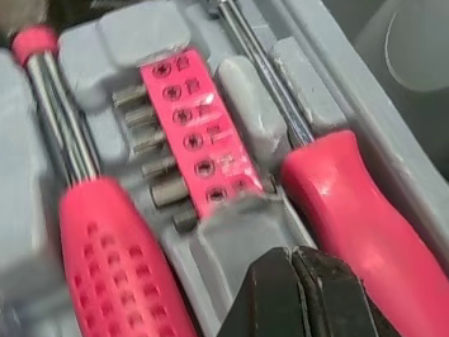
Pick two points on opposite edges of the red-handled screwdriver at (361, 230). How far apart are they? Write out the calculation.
Actual span: about 1.6 cm
Endpoints: (330, 251), (395, 210)
Apparent span = sqrt((395 - 330)^2 + (251 - 210)^2) = 77 px
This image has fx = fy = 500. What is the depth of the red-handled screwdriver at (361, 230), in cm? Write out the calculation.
Depth = focal length * actual span / apparent span = 500 * 1.6 / 77 = 10.4 cm
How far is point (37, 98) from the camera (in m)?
0.121
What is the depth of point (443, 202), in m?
0.108
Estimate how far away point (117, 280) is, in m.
0.100
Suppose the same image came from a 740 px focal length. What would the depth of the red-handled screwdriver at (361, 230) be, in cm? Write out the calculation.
Depth = focal length * actual span / apparent span = 740 * 1.6 / 77 = 15.4 cm
